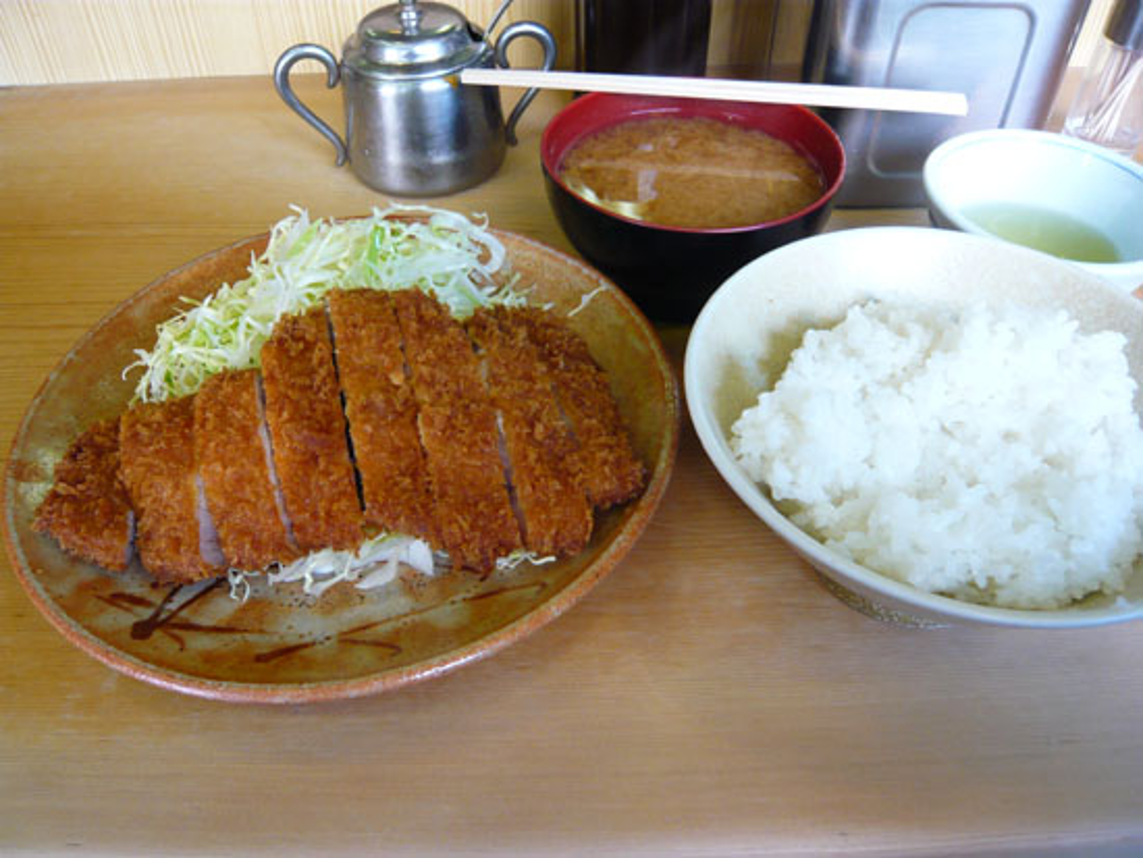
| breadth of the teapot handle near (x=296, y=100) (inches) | 1.0 |
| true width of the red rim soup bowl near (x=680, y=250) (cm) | 10.4 |
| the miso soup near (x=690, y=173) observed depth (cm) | 40.6 |
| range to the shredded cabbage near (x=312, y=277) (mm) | 386 |
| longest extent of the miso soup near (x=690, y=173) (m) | 0.102 |
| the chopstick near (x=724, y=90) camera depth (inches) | 15.5 |
